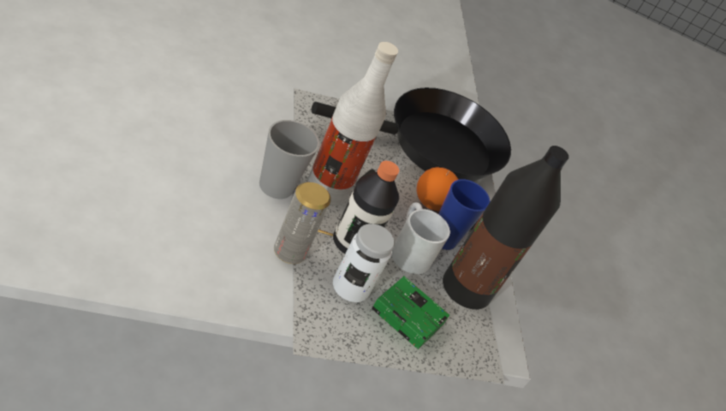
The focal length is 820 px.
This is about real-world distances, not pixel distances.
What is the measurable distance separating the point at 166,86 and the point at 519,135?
1.65 m

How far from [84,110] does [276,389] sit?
0.80m

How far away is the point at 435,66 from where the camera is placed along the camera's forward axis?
5.799 ft

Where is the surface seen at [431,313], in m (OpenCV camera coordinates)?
(0.104, 0.164, 1.244)

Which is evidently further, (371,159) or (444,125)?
(444,125)

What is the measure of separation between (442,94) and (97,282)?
2.620 feet

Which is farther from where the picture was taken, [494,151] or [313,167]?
[494,151]

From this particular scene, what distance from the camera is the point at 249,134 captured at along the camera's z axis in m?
1.43

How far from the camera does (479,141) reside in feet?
5.33

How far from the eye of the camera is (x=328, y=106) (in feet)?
4.70

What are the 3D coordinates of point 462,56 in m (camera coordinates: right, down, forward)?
(0.222, -0.331, 1.831)

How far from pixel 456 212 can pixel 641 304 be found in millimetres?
1341

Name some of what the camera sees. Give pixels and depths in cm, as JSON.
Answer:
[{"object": "cup", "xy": [282, 163], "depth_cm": 127.5}, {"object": "jar", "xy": [363, 263], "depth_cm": 117.7}, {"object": "can", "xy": [301, 223], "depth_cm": 118.7}, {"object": "bottle", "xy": [354, 129], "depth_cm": 125.4}]

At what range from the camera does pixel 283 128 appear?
1316mm

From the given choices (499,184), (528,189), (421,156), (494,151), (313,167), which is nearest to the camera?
(528,189)

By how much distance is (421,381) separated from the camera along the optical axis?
6.512 ft

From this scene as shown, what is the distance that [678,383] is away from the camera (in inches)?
89.34

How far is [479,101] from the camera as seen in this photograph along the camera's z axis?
9.492 ft
